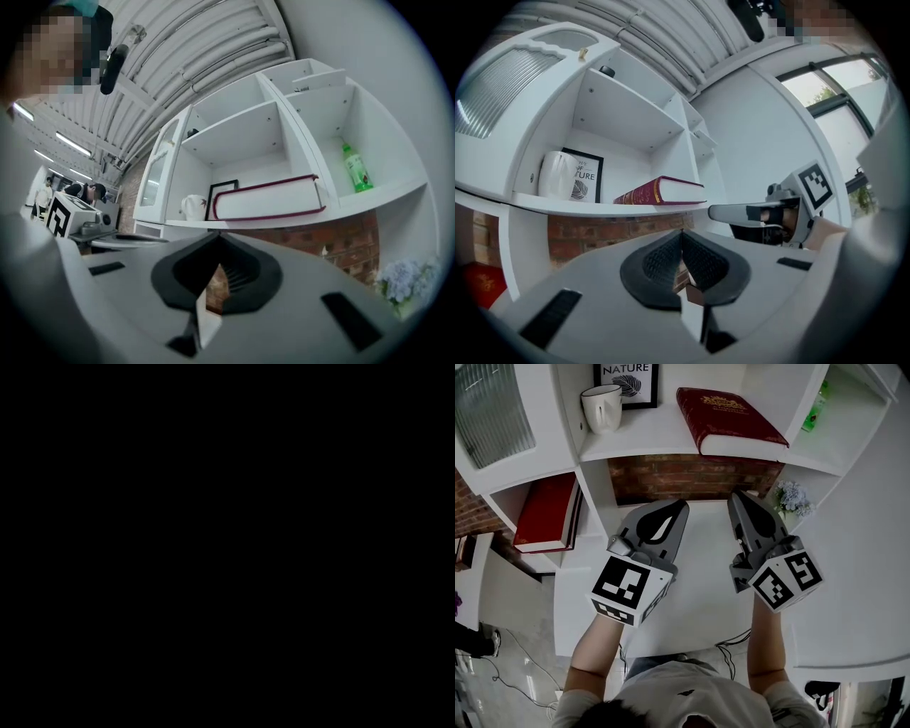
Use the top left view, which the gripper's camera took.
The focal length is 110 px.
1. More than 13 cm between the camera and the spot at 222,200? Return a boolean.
True
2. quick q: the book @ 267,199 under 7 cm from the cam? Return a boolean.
False
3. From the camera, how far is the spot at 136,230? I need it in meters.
0.402 m
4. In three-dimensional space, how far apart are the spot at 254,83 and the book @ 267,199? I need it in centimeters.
58.9 cm
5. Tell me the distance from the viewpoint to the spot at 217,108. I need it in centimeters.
55.6 cm
